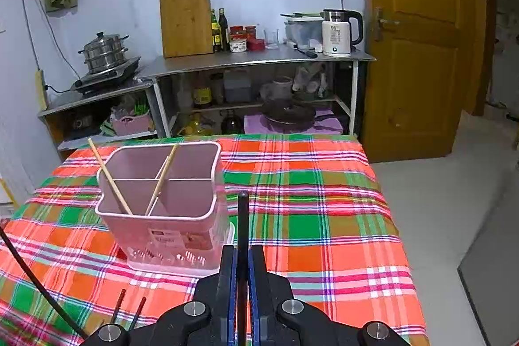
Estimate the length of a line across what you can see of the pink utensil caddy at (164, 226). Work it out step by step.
Real size ≈ 17.0 cm
Endpoints: (160, 143), (167, 273)
Size in the image = sqrt((167 - 160)^2 + (273 - 143)^2) = 130 px
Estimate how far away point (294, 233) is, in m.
0.371
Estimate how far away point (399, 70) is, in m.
1.268
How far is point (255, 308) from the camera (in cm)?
8.0
